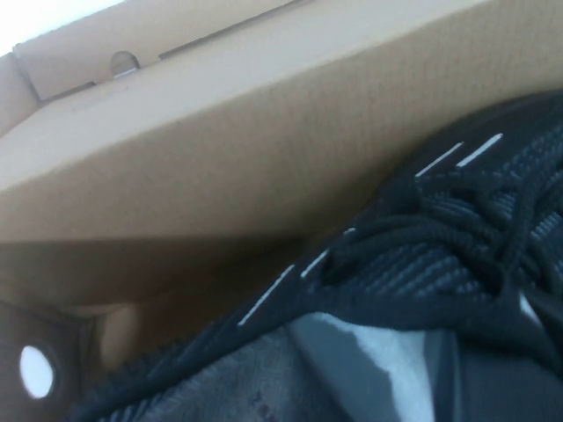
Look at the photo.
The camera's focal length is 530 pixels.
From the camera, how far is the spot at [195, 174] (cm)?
21.1
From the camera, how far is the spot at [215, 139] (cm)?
19.8
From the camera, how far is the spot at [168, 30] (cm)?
35.7
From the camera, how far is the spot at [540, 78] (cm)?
21.3
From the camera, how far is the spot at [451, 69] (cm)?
19.9
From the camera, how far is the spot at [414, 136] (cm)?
22.6
